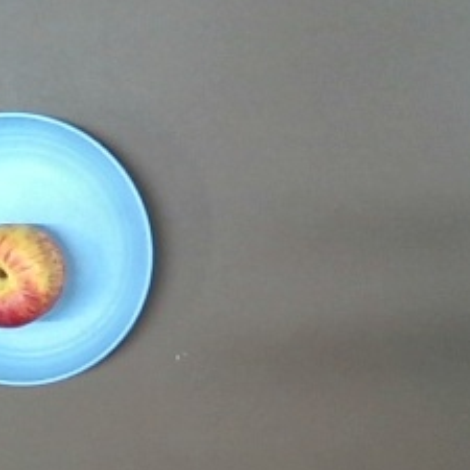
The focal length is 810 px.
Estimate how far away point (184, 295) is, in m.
0.610
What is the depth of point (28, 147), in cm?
58.6
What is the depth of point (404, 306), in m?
0.603
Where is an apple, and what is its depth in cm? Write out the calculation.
Pixel: (11, 266)
Endpoints: (11, 224), (11, 326)
Apparent size = 326 − 224 = 102 px
Real size ≈ 7.0 cm
Depth = focal length × real size ÷ apparent size = 810 × 7.0 ÷ 102 = 55.6 cm
